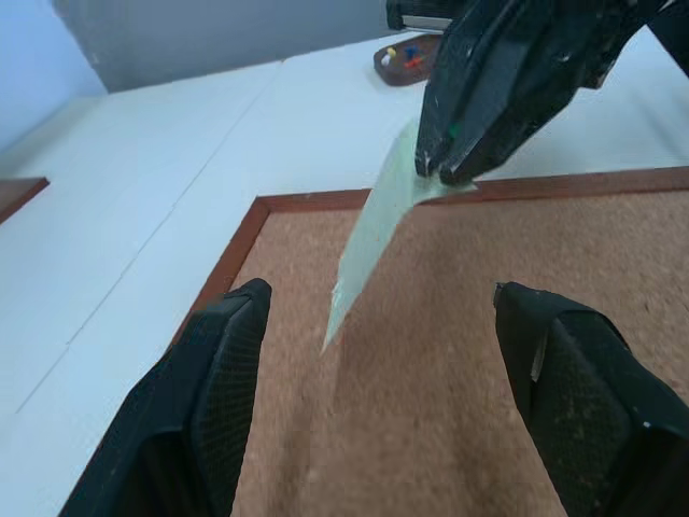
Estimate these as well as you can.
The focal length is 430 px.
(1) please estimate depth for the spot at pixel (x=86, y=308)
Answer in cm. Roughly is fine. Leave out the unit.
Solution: 27
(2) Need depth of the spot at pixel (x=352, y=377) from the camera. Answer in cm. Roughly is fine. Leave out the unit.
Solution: 18
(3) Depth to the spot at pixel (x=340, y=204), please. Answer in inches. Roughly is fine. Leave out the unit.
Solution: 11
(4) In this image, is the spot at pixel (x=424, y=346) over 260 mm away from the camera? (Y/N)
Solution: N
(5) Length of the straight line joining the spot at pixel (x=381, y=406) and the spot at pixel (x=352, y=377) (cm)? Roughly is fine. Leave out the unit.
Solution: 2
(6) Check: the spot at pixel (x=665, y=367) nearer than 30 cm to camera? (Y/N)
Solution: Y
